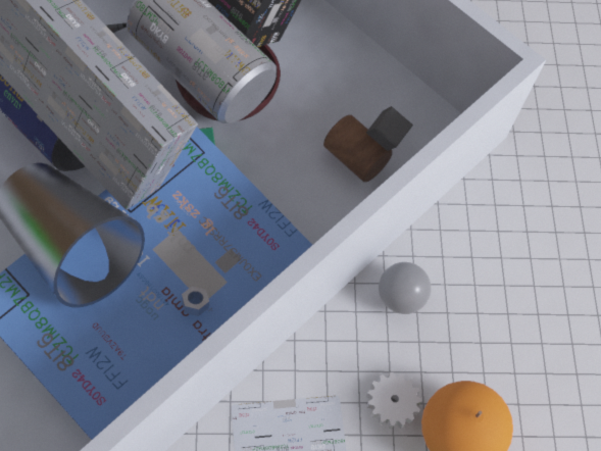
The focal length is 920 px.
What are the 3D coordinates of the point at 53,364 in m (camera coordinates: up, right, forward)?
(-0.105, -0.186, 0.688)

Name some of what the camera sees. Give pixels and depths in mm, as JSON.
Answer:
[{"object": "book", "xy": [146, 312], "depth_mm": 713}, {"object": "block", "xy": [389, 129], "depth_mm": 765}, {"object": "box", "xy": [83, 82], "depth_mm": 660}, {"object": "cylinder", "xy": [356, 148], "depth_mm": 788}]

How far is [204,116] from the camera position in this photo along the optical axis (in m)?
0.832

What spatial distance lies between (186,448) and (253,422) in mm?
55

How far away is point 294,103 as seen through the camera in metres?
0.845

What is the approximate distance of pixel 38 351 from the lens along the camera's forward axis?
690mm

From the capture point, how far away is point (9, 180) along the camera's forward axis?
27.51 inches

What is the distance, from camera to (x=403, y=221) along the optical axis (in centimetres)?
76.8

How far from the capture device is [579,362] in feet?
2.484

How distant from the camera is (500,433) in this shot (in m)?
0.669

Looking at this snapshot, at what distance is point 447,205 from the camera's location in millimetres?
812

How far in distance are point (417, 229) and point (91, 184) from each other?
0.287m

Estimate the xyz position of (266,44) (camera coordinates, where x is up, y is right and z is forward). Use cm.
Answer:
(16.3, -3.0, 82.5)
